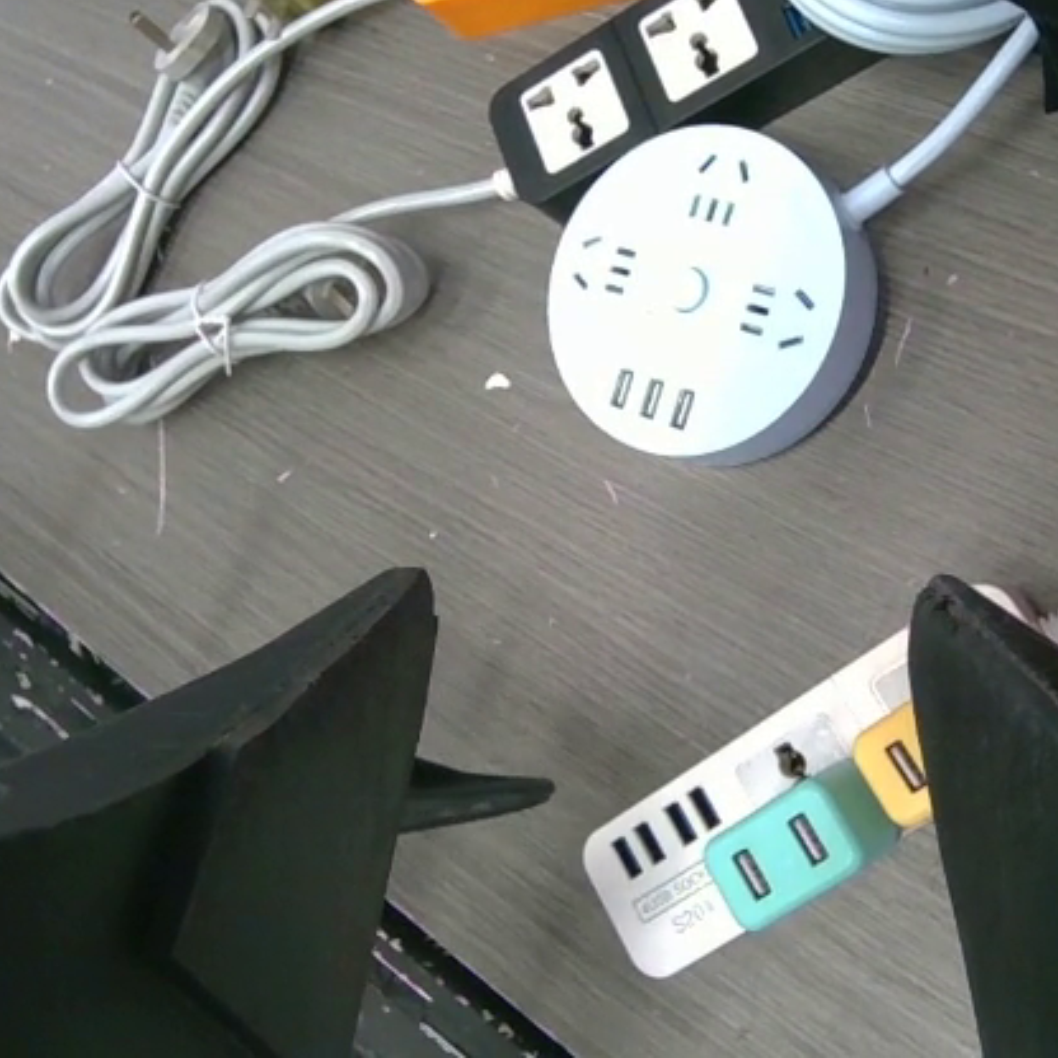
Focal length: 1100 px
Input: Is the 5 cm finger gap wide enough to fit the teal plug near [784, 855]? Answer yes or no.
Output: yes
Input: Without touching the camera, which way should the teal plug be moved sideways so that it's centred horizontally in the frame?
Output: left
